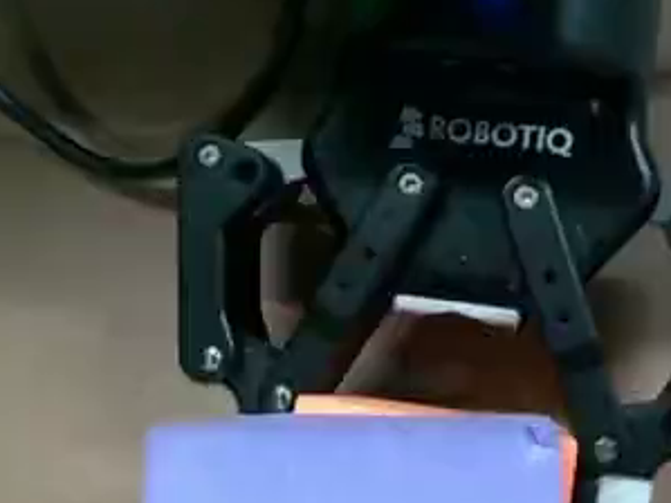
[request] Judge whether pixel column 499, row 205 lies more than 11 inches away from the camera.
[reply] no
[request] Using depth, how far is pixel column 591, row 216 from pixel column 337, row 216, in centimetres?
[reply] about 5.1 centimetres
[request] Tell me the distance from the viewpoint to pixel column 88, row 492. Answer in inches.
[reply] about 10.4 inches
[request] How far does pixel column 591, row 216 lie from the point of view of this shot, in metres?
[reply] about 0.164 metres
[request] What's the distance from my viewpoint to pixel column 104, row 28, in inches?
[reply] about 11.3 inches
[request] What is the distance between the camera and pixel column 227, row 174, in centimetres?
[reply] about 18.6 centimetres
